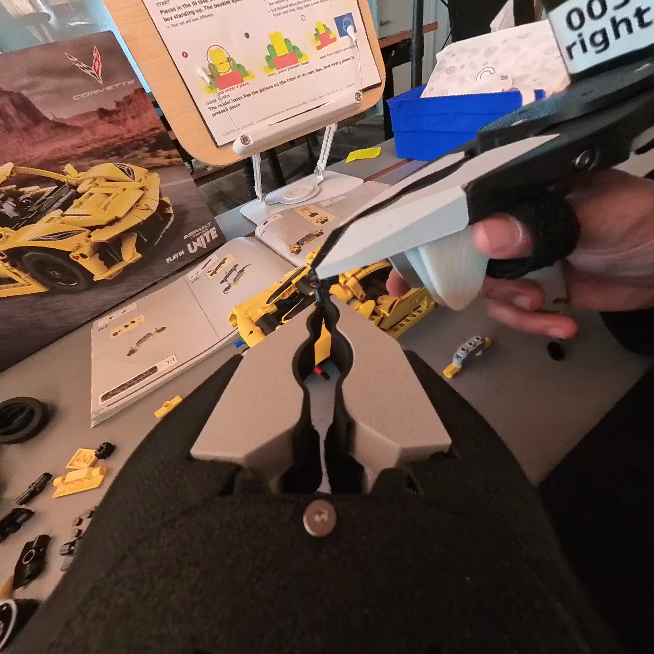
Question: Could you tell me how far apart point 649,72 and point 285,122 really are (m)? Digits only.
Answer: 0.387

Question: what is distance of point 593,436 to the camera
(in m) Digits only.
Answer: 0.159

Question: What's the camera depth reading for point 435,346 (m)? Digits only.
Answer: 0.240

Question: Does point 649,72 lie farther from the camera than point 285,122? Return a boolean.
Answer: false

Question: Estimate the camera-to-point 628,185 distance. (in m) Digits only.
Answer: 0.115

